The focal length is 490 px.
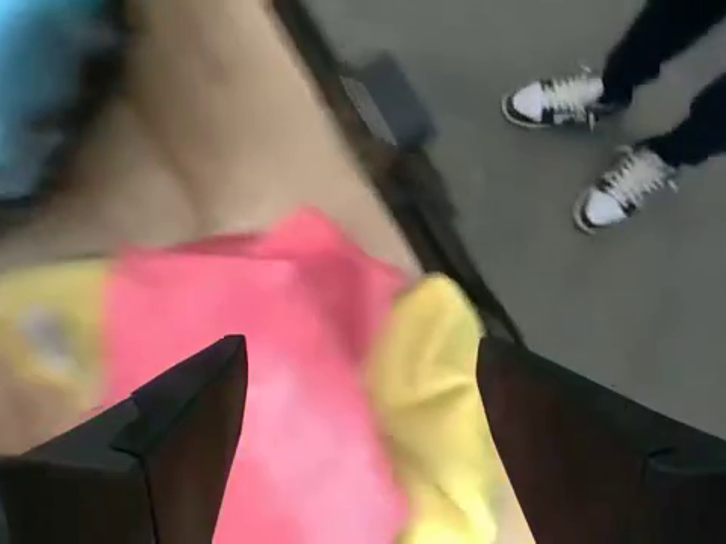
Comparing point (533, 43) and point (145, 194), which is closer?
point (145, 194)

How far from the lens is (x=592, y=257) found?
118.0cm

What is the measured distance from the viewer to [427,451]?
252mm

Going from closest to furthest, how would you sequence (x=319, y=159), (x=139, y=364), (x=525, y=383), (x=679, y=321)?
(x=525, y=383) < (x=139, y=364) < (x=319, y=159) < (x=679, y=321)

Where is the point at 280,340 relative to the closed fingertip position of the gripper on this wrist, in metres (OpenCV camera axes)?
(-0.038, 0.010, 0.105)

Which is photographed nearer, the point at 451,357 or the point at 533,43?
the point at 451,357

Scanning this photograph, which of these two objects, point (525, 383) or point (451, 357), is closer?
point (525, 383)

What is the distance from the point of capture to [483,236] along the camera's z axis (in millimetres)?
1151

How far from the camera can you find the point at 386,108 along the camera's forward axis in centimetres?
21.9

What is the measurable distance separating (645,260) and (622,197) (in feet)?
0.648

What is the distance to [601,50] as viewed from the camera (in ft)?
4.056

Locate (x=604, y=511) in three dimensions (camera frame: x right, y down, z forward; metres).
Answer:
(0.033, 0.033, 0.069)

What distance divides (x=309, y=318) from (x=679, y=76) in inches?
54.92

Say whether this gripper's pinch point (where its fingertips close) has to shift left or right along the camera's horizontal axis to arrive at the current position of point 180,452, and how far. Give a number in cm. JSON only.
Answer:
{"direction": "left", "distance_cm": 2.7}

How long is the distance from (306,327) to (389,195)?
3.71 inches

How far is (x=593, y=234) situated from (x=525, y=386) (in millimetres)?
1216

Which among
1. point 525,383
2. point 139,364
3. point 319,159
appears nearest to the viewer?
point 525,383

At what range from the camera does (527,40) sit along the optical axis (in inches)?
47.70

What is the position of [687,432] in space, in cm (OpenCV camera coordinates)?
(4.4, 2.2, 6.9)

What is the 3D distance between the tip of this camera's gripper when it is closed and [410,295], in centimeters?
15.0

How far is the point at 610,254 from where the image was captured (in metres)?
1.187

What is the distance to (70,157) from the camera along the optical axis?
0.829ft

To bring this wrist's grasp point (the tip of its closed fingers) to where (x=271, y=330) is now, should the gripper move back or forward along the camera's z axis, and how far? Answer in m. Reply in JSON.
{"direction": "forward", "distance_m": 0.105}

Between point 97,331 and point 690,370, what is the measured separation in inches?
51.68

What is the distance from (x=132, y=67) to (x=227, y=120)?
2.37 inches

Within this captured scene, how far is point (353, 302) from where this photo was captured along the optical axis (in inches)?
9.51

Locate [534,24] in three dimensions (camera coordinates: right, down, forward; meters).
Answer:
(0.412, -0.599, 1.218)
